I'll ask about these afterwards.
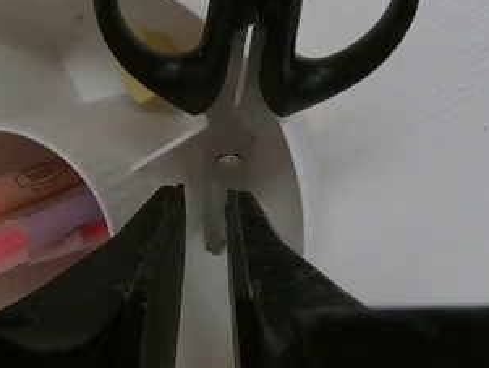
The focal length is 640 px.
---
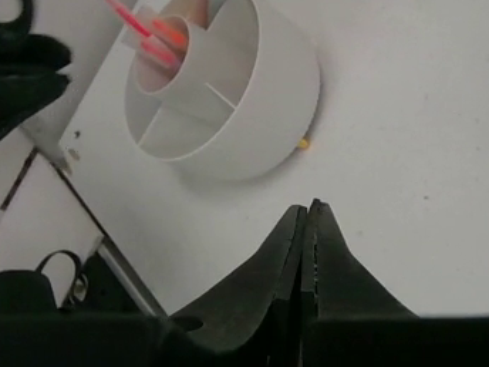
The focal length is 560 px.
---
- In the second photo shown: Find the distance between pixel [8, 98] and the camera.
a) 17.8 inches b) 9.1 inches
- b
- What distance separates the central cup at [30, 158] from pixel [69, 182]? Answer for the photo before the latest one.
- 0.5 inches
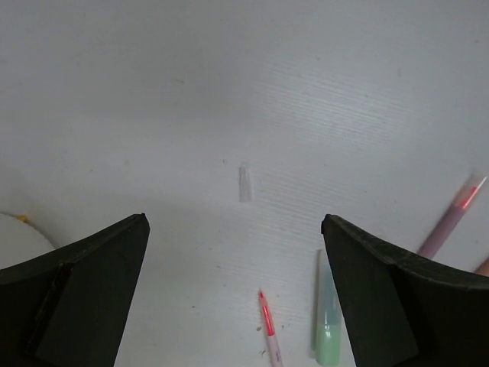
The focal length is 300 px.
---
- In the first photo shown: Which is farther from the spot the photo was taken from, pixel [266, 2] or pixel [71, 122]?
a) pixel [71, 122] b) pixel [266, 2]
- a
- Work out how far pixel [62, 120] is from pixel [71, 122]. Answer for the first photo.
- 0.1 inches
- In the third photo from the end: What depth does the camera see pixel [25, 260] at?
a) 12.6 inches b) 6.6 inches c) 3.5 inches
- b
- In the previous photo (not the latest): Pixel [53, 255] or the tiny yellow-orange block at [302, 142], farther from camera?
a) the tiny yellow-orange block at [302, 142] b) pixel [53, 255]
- b
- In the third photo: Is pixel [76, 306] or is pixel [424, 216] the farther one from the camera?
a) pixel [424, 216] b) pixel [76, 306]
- a
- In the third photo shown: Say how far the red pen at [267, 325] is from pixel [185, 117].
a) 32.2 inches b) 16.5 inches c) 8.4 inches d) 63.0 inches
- c
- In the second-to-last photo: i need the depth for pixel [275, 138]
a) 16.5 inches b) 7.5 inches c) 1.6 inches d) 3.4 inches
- a
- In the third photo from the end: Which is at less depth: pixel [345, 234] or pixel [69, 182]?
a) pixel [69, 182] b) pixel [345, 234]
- a
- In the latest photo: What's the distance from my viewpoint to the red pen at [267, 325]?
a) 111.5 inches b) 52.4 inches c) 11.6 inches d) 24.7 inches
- c
